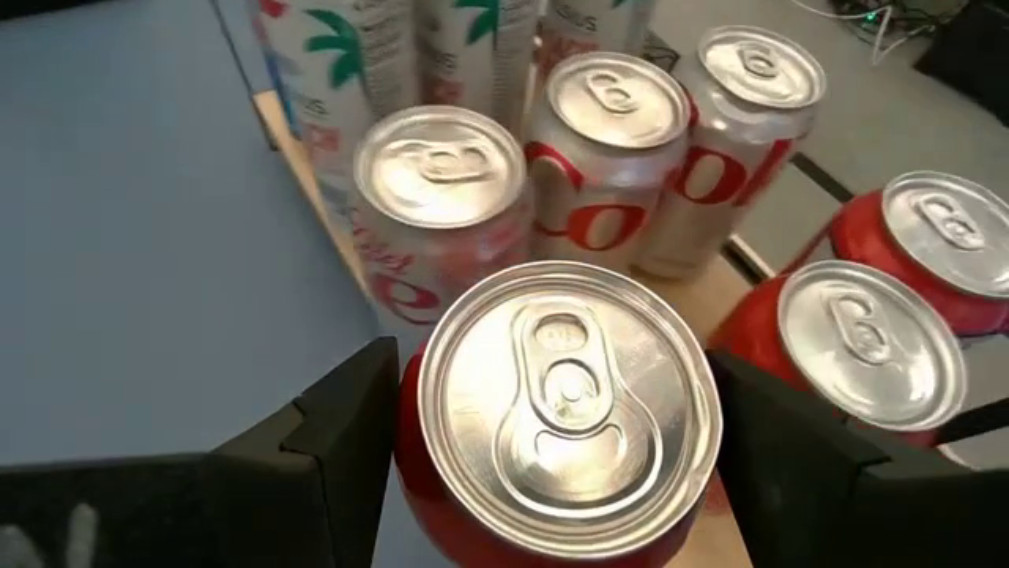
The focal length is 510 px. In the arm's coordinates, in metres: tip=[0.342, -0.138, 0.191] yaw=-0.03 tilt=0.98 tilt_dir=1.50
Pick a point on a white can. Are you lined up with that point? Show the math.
White can: at (341, 40)
Going straight down, the gripper lands at: (559, 373)
Gap right in the picture ≈ -0.073 m
Gap up in the picture ≈ 0.132 m
Picture right, in the arm's axes = (cos(yaw), sin(yaw)) = (cos(-0.03), sin(-0.03)) = (1.000, -0.030)
Picture up, in the arm's axes = (-sin(yaw), cos(yaw)) = (0.030, 1.000)
Move = gap right × picture right + gap up × picture up = -0.073 × (1.000, -0.030) + 0.132 × (0.030, 1.000) = (-0.069, 0.134) m
New position = tip + move = (0.342, -0.138) + (-0.069, 0.134) = (0.273, -0.004) m
Distance to move = √((-0.069)² + 0.134²) = 0.151 m
Lined up (within 0.02 m)? 0.151 ≥ 0.02, so no
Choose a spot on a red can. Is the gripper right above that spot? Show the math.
Red can: at (923, 229)
Going straight down, the gripper lands at: (559, 373)
Gap right in the picture ≈ 0.127 m
Gap up in the picture ≈ 0.066 m
Picture right, in the arm's axes = (cos(yaw), sin(yaw)) = (cos(-0.03), sin(-0.03)) = (1.000, -0.030)
Picture up, in the arm's axes = (-sin(yaw), cos(yaw)) = (0.030, 1.000)
Move = gap right × picture right + gap up × picture up = 0.127 × (1.000, -0.030) + 0.066 × (0.030, 1.000) = (0.129, 0.062) m
New position = tip + move = (0.342, -0.138) + (0.129, 0.062) = (0.471, -0.076) m
Distance to move = √(0.129² + 0.062²) = 0.143 m
Lined up (within 0.02 m)? 0.143 ≥ 0.02, so no
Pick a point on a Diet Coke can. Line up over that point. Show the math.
Diet Coke can: at (610, 111)
Going straight down, the gripper lands at: (559, 373)
Gap right in the picture ≈ 0.028 m
Gap up in the picture ≈ 0.115 m
Picture right, in the arm's axes = (cos(yaw), sin(yaw)) = (cos(-0.03), sin(-0.03)) = (1.000, -0.030)
Picture up, in the arm's axes = (-sin(yaw), cos(yaw)) = (0.030, 1.000)
Move = gap right × picture right + gap up × picture up = 0.028 × (1.000, -0.030) + 0.115 × (0.030, 1.000) = (0.031, 0.114) m
New position = tip + move = (0.342, -0.138) + (0.031, 0.114) = (0.373, -0.024) m
Distance to move = √(0.031² + 0.114²) = 0.118 m
Lined up to begin with (within 0.02 m)? 0.118 ≥ 0.02, so no
